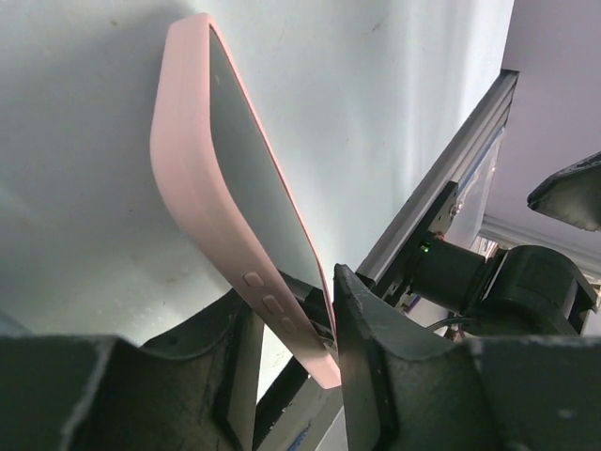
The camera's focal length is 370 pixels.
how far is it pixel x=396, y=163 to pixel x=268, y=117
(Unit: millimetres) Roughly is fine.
151 millimeters

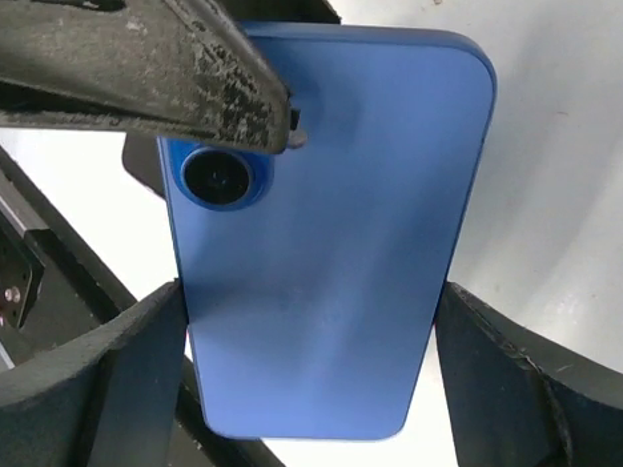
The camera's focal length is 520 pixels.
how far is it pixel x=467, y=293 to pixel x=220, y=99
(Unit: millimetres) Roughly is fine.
76 millimeters

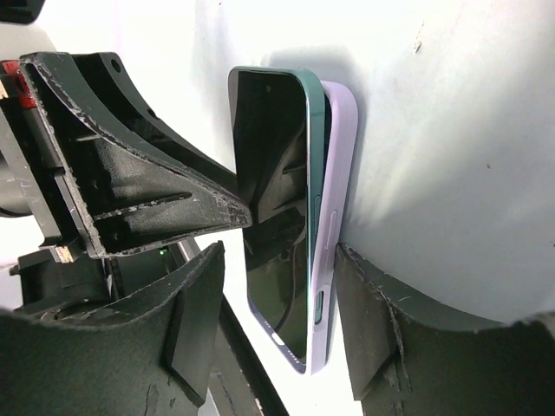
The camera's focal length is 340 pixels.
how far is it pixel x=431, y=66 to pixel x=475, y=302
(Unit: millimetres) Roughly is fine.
73 millimeters

